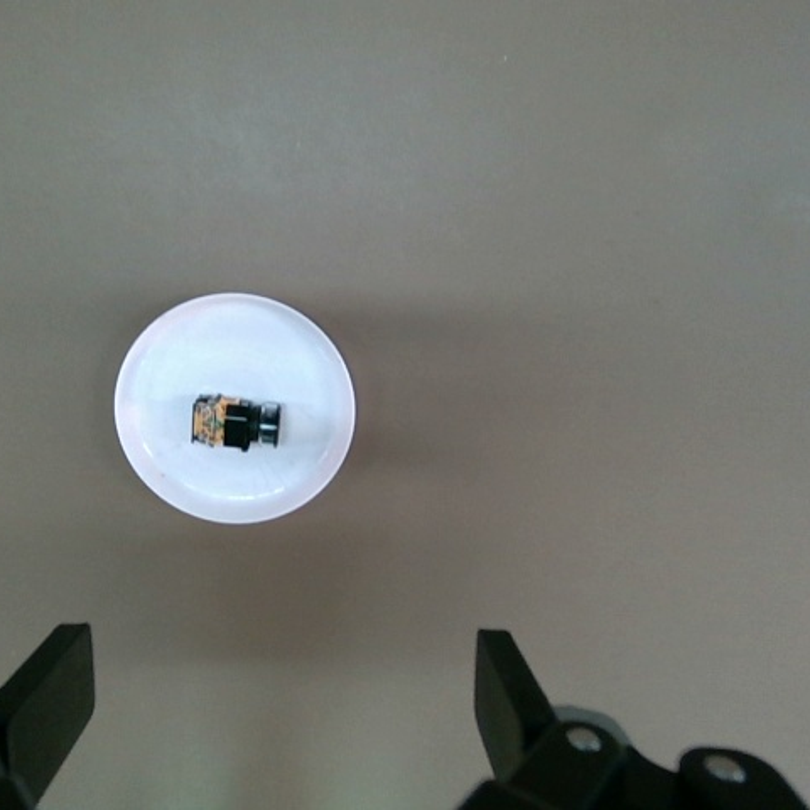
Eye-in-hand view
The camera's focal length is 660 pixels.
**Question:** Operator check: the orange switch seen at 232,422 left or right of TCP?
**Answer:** left

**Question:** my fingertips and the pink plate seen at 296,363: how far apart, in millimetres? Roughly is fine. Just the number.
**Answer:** 361

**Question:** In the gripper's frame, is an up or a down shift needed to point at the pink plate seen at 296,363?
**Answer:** up

